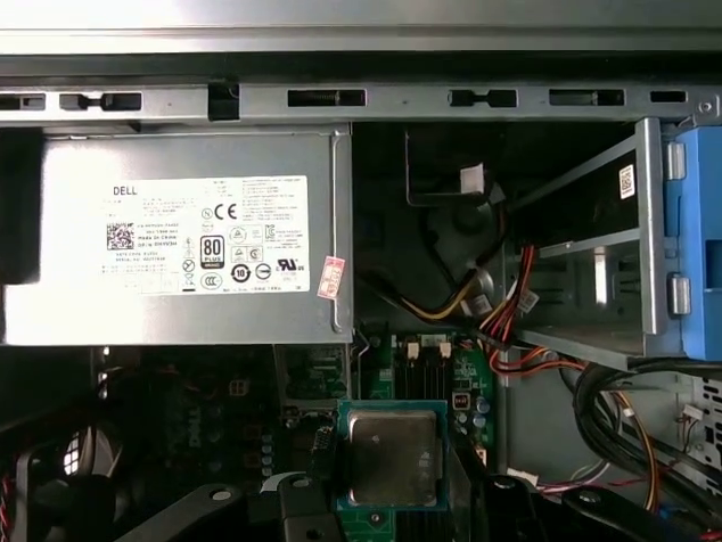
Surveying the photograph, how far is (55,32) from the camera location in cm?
15.3

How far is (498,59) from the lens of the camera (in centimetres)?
15.6

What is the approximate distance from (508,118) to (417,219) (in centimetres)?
15.8

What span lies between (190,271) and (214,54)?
0.249 feet

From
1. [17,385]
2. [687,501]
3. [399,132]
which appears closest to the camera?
[399,132]

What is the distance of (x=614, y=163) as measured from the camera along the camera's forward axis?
0.19m

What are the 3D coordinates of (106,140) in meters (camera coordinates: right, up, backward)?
(-0.094, 0.048, -0.165)

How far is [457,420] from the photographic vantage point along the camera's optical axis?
295 mm

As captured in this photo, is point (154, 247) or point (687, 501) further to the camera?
point (687, 501)

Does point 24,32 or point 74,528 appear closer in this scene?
point 24,32

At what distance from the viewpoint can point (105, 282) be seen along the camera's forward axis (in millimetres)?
163

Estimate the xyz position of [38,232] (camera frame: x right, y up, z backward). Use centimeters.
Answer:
(-11.8, 1.4, -16.3)

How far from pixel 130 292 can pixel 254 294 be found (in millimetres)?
45

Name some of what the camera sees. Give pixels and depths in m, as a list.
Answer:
- cpu (392, 457): 0.151 m
- blue drive bracket (694, 249): 0.158 m
- grey power supply (180, 254): 0.164 m

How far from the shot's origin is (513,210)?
307mm

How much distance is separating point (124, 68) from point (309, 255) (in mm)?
90

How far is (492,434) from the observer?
302mm

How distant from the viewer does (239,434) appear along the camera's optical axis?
11.68 inches
